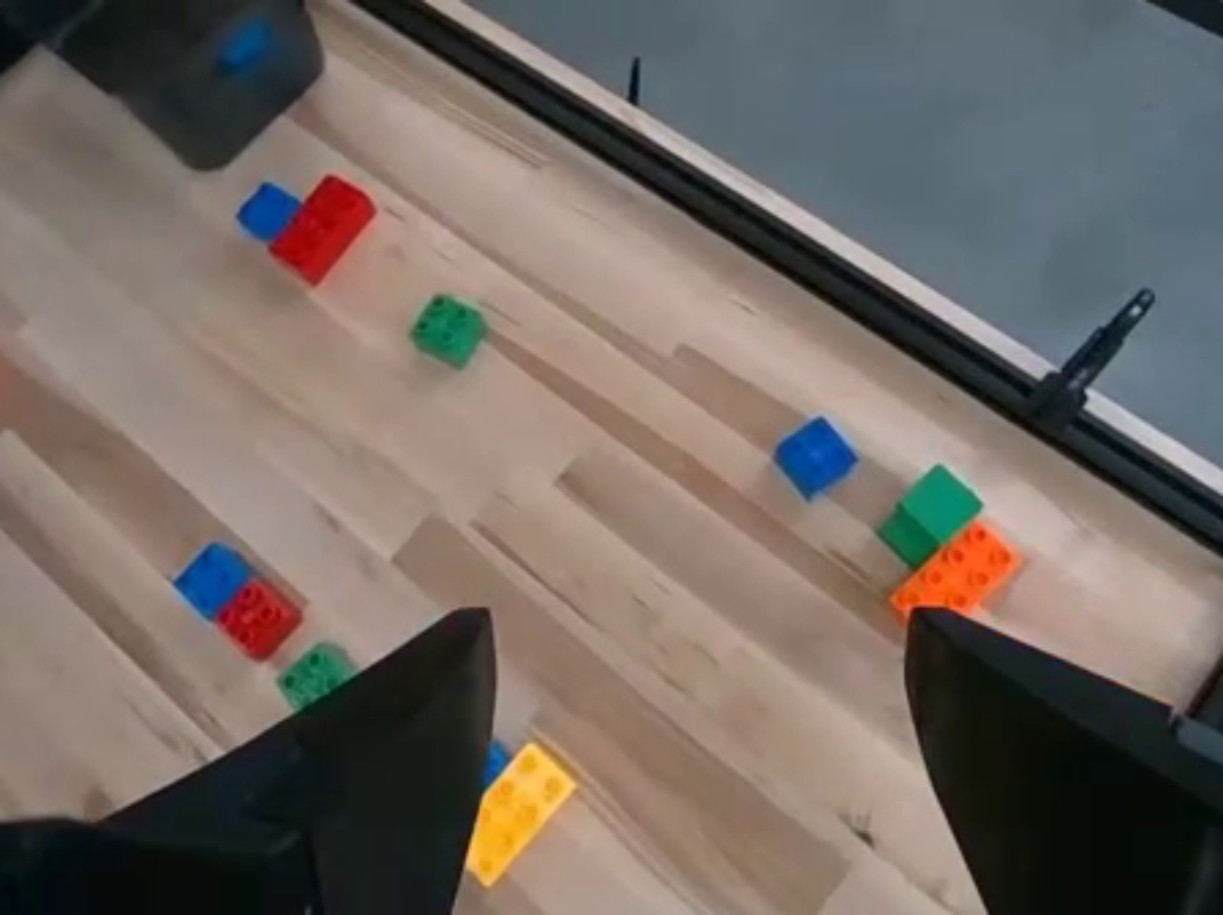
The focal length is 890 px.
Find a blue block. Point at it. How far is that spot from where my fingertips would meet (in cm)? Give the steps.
Where the fingertips would meet: at (714, 645), depth ≈ 10.9 cm
Blue block: at (219, 570), depth ≈ 48.1 cm
Forward = object depth - fingertip depth = 48.1 - 10.9 = 37.2 cm
Right of the fingertips ≈ -23.3 cm
Down from the fingertips ≈ 2.3 cm
Distance = √(forward² + right² + down²) = √(37.2² + (-23.3)² + 2.3²) = 44.0 cm
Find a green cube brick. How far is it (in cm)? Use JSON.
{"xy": [450, 330], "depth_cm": 51.2}
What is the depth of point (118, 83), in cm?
55.0
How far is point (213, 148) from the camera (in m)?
0.57
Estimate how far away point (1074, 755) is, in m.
0.07
